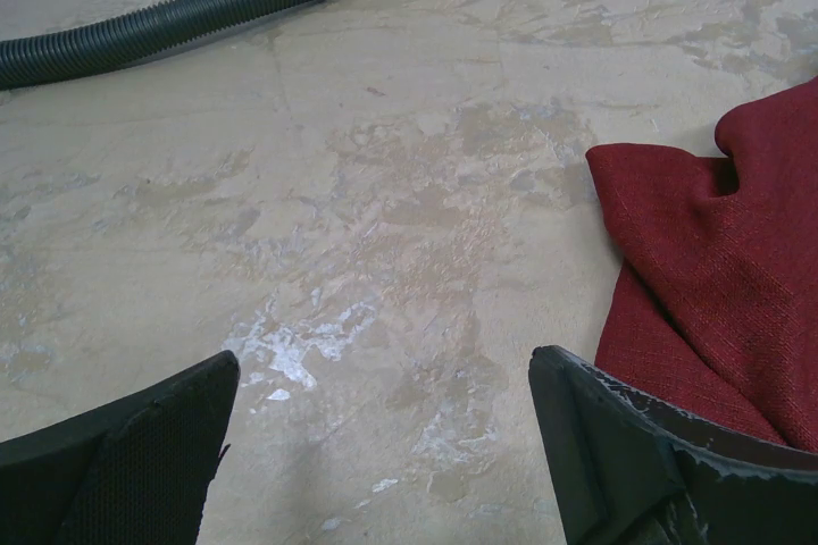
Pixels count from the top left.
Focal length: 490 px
Q: how far forward along the gripper's axis is the black hose relative to the finger tips
A: Roughly 21.7 cm.
Q: The cloth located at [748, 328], relative to the gripper: left side or right side?
A: Right, I think.
Q: How much more forward travel do the fingers need to be level with the cloth?
A: 2.2 cm or so.
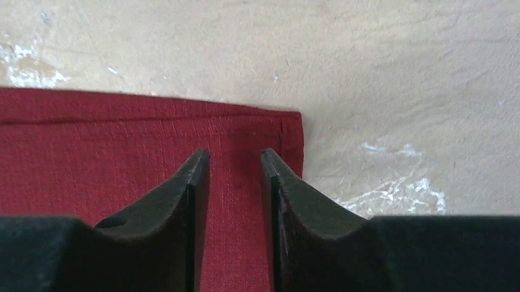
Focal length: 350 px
Q: how far forward along the gripper's axis is the cloth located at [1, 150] relative to the finger tips
A: Roughly 2.5 cm.
Q: The cloth, relative to the gripper: left side or right side?
A: Left, I think.
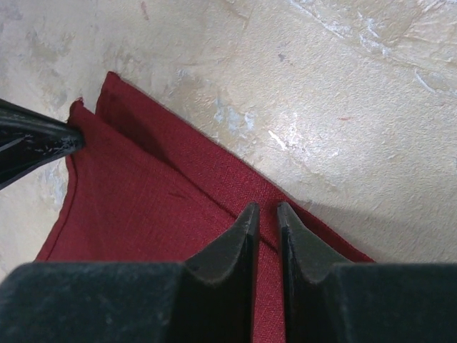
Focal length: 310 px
Q: how far forward along the gripper's axis is the cloth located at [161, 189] relative to the finger tips
A: Roughly 3.3 cm.
Q: The cloth, relative to the gripper: left side or right side?
A: Left, I think.
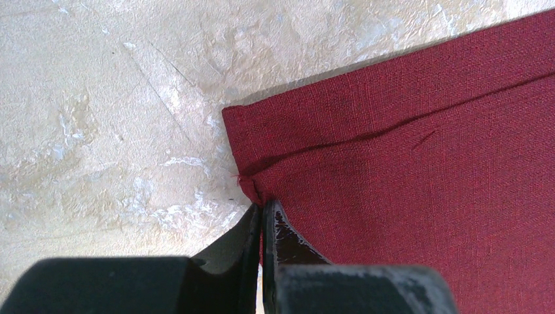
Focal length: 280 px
Q: how far forward along the gripper's axis is the cloth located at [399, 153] relative to the finger tips
A: Roughly 1.8 cm.
Q: The cloth, relative to the gripper: left side or right side?
A: Right, I think.
